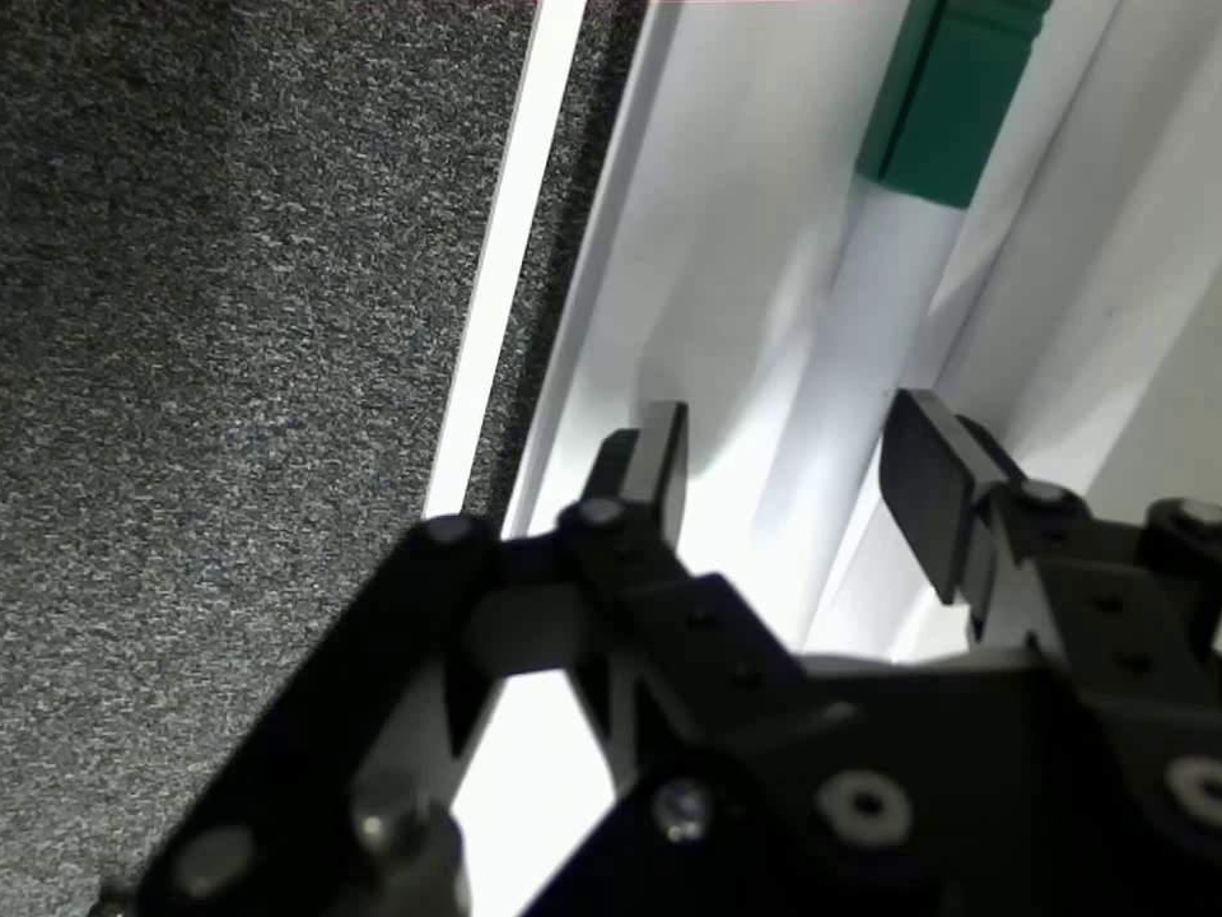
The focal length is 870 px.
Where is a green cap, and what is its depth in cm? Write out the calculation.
Position in the image: (965, 40)
Opposite edges: (890, 64), (1007, 108)
Span in pixels = √((1007 - 890)² + (108 - 64)²) = 125 px
Actual span ≈ 1.9 cm
Depth = focal length × actual span / span in pixels = 870 × 1.9 / 125 = 13.2 cm
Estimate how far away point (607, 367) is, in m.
0.156
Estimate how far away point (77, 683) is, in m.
0.893
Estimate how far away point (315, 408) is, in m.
0.825
